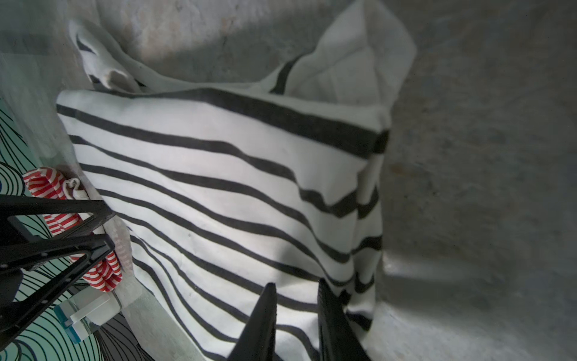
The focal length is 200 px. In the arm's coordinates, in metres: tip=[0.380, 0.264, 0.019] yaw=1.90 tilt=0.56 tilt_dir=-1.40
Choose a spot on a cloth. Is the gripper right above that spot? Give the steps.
Cloth: at (281, 226)
Spot straight below the gripper: (294, 291)
Gap right in the image ≈ -0.007 m
Gap up in the image ≈ 0.031 m
Image right, in the arm's axes = (cos(yaw), sin(yaw)) = (cos(1.90), sin(1.90)) = (-0.323, 0.946)
Image up, in the arm's axes = (-sin(yaw), cos(yaw)) = (-0.946, -0.323)
Move = gap right × image right + gap up × image up = -0.007 × (-0.323, 0.946) + 0.031 × (-0.946, -0.323) = (-0.027, -0.017) m
Goal = tip + move = (0.380, 0.264) + (-0.027, -0.017) = (0.353, 0.247) m
Length of the move = √((-0.027)² + (-0.017)²) = 0.032 m
Lined up (within 0.02 m)? 0.032 ≥ 0.02, so no
